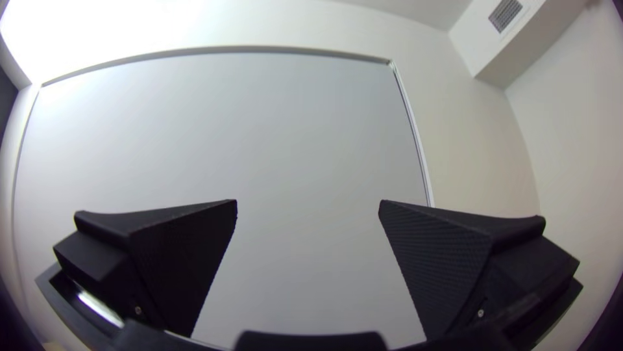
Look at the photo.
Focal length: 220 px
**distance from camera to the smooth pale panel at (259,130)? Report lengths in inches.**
24.8 in

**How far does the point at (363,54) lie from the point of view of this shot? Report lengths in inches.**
32.6 in

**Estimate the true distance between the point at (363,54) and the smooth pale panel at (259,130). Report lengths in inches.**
20.6 in

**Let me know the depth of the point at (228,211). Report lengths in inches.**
3.6 in

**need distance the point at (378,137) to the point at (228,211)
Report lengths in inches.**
26.3 in

